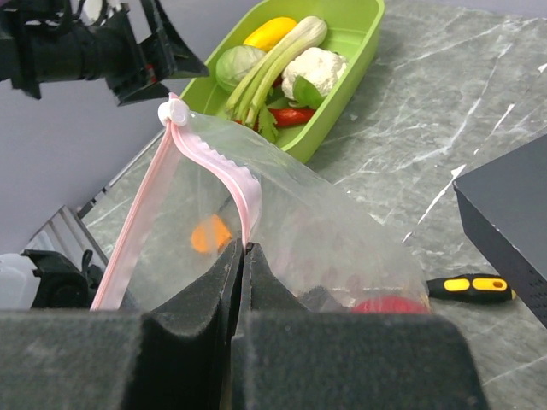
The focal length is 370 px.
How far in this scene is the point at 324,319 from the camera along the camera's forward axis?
3.4 centimetres

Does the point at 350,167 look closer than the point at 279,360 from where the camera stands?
No

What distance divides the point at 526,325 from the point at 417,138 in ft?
0.864

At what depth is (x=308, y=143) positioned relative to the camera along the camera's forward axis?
52.5 cm

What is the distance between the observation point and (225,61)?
2.074 ft

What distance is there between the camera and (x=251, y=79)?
1.920 feet

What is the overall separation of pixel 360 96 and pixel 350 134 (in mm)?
79

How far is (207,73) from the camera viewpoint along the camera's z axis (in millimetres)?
488

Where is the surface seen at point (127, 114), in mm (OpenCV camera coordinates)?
(-297, -183, 739)

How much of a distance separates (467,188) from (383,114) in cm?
40.8

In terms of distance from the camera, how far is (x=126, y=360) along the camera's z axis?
31mm

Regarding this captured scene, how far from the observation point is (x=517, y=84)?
19.96 inches

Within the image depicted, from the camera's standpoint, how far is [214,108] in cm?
69.7

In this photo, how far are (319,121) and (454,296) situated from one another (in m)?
0.274

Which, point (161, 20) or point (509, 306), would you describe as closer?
point (509, 306)

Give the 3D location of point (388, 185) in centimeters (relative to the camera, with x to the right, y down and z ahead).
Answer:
(15.2, -2.6, 50.0)

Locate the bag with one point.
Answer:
(326, 235)

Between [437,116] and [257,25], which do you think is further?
[257,25]
